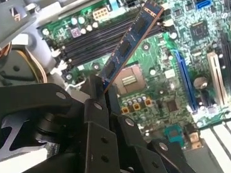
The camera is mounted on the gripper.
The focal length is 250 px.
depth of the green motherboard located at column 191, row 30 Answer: 0.343 meters
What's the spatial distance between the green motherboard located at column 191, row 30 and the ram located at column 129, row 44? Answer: 0.227 meters
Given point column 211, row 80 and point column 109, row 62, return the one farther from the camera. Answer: point column 211, row 80
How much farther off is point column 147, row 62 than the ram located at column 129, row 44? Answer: 0.219 meters
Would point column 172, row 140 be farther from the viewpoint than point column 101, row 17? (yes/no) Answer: yes
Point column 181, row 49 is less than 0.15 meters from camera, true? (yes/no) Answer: no
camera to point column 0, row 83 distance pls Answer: 0.374 meters
